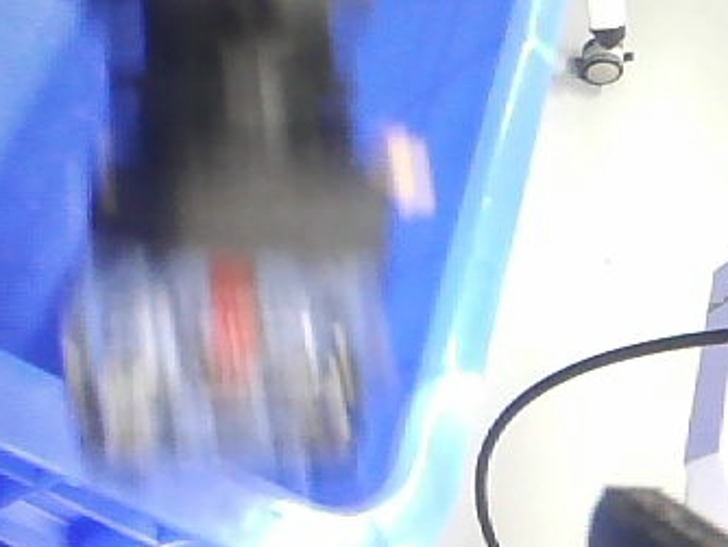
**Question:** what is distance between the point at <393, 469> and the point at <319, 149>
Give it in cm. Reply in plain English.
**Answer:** Looks like 9.3 cm.

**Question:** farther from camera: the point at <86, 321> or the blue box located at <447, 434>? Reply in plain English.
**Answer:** The blue box located at <447, 434> is further away.

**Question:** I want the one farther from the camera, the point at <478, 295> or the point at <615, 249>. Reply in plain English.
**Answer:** The point at <615, 249> lies farther out.

